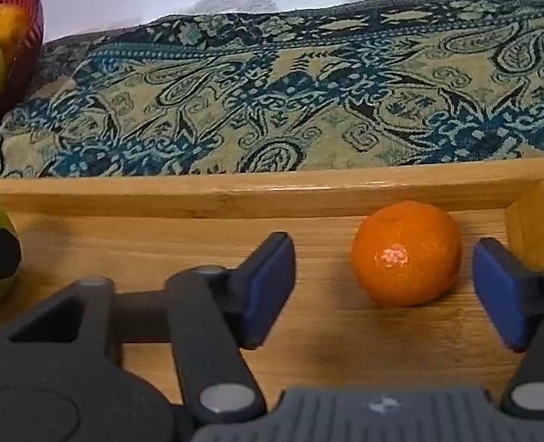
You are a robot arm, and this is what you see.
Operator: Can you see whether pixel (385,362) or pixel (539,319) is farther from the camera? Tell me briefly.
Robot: Pixel (385,362), I'd say.
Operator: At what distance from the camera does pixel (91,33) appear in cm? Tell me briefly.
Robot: About 55.3 centimeters from the camera.
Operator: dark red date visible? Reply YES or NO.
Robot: NO.
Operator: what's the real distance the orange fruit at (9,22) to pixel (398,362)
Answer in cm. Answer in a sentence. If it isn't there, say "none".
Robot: It's about 42.6 centimeters.
